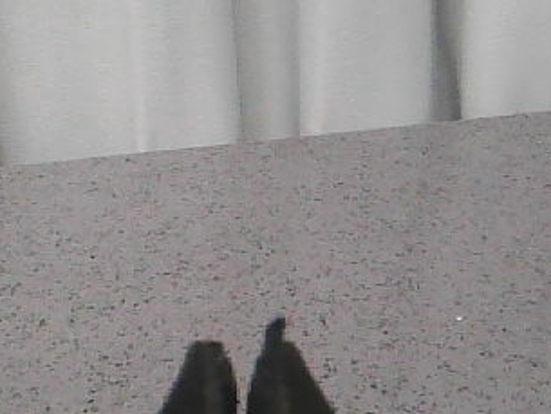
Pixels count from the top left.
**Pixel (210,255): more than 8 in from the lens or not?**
yes

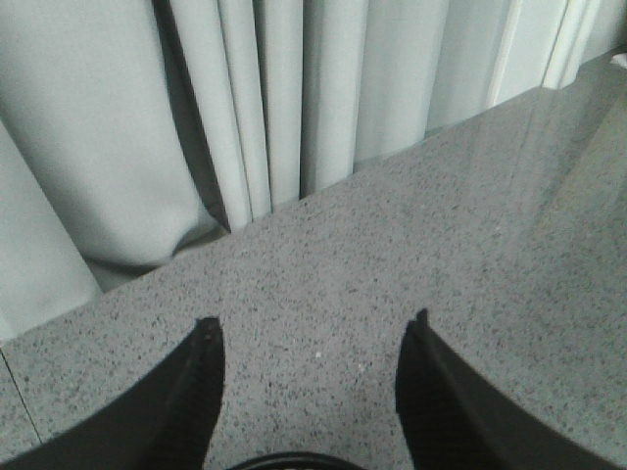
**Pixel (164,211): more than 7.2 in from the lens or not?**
yes

